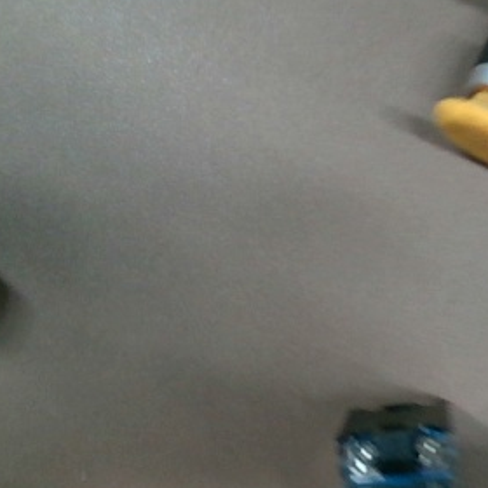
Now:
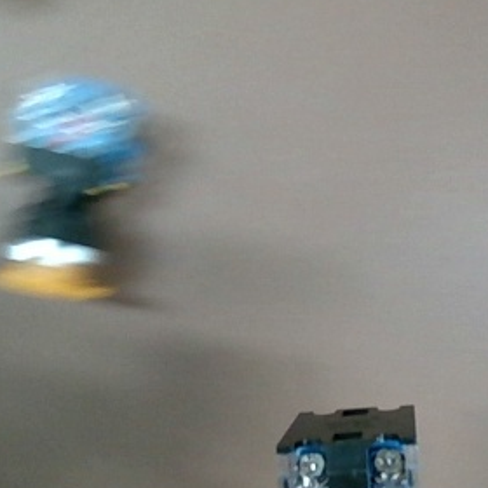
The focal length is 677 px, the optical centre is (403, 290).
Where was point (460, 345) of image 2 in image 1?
out of view
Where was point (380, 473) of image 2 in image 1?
moved
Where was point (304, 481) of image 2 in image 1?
moved
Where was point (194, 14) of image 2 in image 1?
out of view
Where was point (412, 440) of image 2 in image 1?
moved
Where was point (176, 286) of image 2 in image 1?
out of view
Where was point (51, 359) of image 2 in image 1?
[446, 250]
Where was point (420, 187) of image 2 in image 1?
out of view
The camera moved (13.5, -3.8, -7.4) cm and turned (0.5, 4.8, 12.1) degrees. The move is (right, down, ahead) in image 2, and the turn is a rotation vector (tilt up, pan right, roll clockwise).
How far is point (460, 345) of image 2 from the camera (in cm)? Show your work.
In image 1: out of view, so can't triangulate
Estimated depth ≈ 28.0 cm
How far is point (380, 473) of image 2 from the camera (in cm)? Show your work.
In image 1: it moved, so can't triangulate
Estimated depth ≈ 13.6 cm
